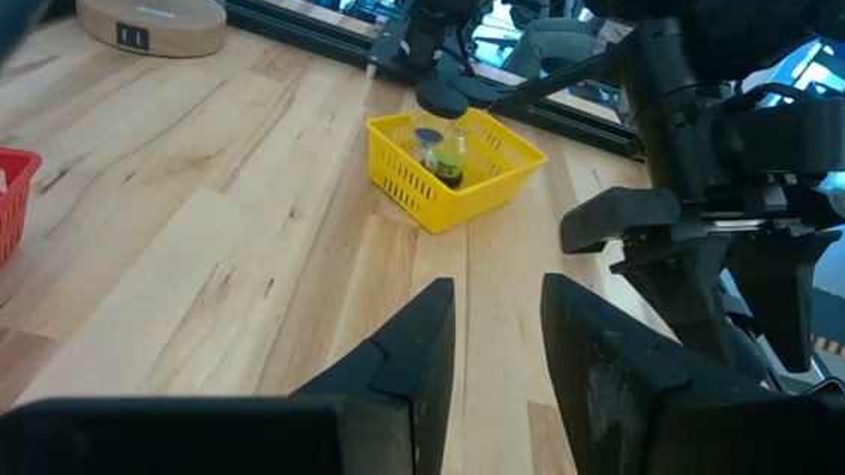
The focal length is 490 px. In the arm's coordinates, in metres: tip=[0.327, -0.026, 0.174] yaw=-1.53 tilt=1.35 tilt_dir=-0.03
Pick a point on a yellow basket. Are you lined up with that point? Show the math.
Yellow basket: at (493, 188)
Going straight down, the gripper lands: below the picture
Gap right in the picture ≈ 0.064 m
Gap up in the picture ≈ 0.288 m
Picture right, in the arm's axes = (cos(yaw), sin(yaw)) = (cos(-1.53), sin(-1.53)) = (0.041, -0.999)
Picture up, in the arm's axes = (-sin(yaw), cos(yaw)) = (0.999, 0.041)
Move = gap right * picture right + gap up * picture up = 0.064 * (0.041, -0.999) + 0.288 * (0.999, 0.041) = (0.290, -0.052) m
Goal = tip + move = (0.327, -0.026) + (0.290, -0.052) = (0.617, -0.078) m
Length of the move = sqrt(0.290^2 + (-0.052)^2) = 0.295 m
Lined up (within 0.02 m)? 0.295 >= 0.02, so no
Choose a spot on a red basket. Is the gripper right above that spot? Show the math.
Red basket: at (8, 167)
Going straight down, the gripper lands: below the picture
Gap right in the picture ≈ -0.229 m
Gap up in the picture ≈ 0.150 m
Picture right, in the arm's axes = (cos(yaw), sin(yaw)) = (cos(-1.53), sin(-1.53)) = (0.041, -0.999)
Picture up, in the arm's axes = (-sin(yaw), cos(yaw)) = (0.999, 0.041)
Move = gap right * picture right + gap up * picture up = -0.229 * (0.041, -0.999) + 0.150 * (0.999, 0.041) = (0.140, 0.235) m
Goal = tip + move = (0.327, -0.026) + (0.140, 0.235) = (0.467, 0.209) m
Length of the move = sqrt(0.140^2 + 0.235^2) = 0.274 m
Lined up (within 0.02 m)? 0.274 >= 0.02, so no
